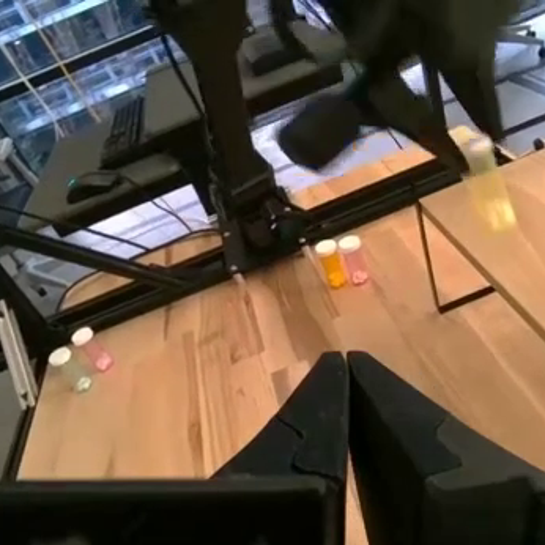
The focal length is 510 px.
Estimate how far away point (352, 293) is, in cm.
64.6
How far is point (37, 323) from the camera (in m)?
0.73
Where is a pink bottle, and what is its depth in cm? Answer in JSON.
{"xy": [84, 341], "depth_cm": 65.0}
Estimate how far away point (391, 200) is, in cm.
77.0
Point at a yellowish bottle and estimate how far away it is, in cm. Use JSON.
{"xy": [504, 221], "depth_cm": 42.1}
